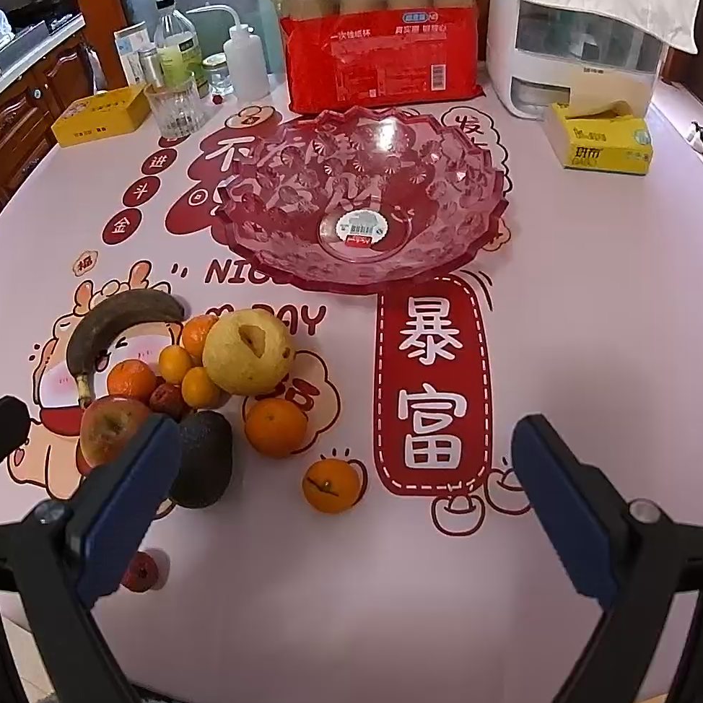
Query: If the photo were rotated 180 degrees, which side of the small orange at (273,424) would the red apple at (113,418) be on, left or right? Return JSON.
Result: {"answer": "right"}
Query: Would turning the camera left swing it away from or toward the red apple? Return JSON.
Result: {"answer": "toward"}
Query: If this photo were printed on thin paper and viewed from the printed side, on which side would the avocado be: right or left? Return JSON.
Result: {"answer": "left"}
